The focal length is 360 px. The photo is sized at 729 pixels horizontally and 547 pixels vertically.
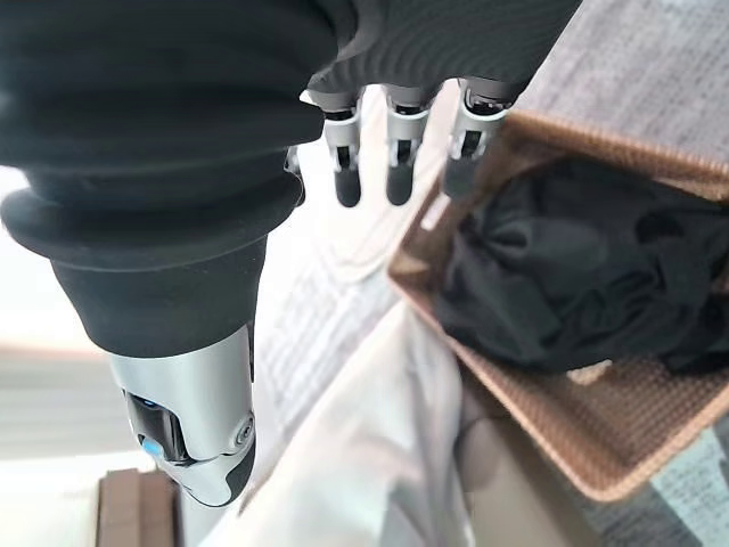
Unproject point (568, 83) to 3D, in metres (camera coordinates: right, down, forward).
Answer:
(0.395, -0.373, 0.653)

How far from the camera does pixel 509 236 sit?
1.413 feet

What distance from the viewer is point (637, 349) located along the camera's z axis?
365 mm

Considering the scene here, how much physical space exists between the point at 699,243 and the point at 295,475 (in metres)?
0.479

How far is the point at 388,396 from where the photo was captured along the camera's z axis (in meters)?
0.453

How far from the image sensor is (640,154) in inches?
14.52

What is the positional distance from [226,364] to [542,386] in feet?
1.525

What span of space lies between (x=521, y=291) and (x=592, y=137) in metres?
0.185

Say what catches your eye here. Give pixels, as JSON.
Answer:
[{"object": "basket", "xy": [547, 433]}]

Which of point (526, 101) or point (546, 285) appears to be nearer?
point (546, 285)

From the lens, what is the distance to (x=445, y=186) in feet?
0.544

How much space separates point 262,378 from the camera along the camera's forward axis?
4.783 ft

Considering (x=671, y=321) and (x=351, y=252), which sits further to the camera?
(x=351, y=252)

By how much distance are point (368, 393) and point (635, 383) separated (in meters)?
0.298

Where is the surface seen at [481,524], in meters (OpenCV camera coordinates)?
(0.140, 0.251, 0.388)

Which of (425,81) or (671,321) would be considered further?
(671,321)

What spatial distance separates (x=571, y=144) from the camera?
442 mm

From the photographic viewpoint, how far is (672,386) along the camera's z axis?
0.372m
